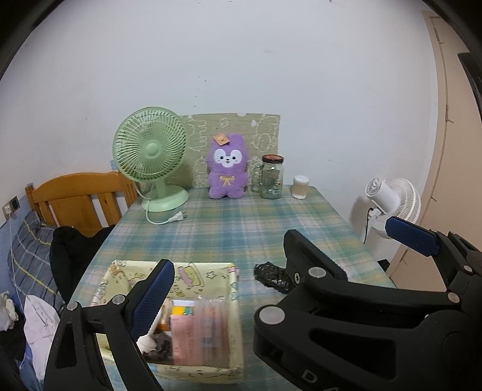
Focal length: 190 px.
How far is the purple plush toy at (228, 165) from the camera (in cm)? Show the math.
Physical size ~ 13.2 cm
Edges: (207, 166), (246, 165)
Size in the image = sqrt((246 - 207)**2 + (166 - 165)**2) = 39 px
Distance = focal length * physical size / size in the image = 190 * 13.2 / 39 = 64.3 cm
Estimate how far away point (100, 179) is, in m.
0.61
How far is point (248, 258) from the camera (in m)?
0.39
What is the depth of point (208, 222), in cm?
50.5
